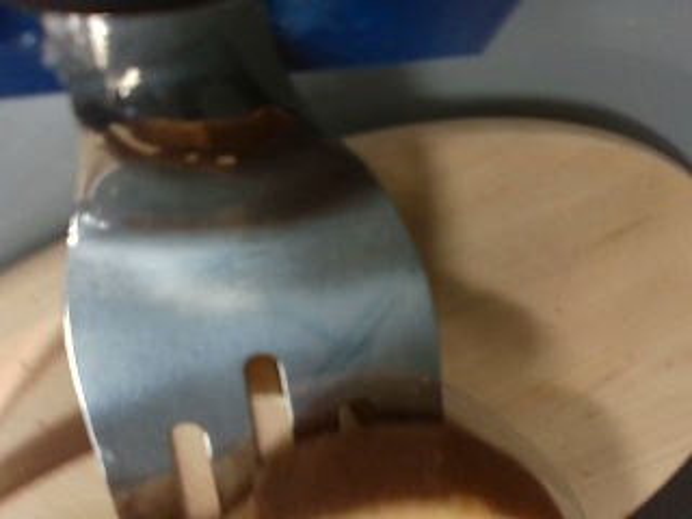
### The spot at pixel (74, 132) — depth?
roughly 4 in

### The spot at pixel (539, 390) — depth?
roughly 5 in

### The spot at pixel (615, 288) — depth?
roughly 5 in

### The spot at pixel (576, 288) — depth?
roughly 5 in

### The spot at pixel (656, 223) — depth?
roughly 4 in

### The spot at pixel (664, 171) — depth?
roughly 4 in

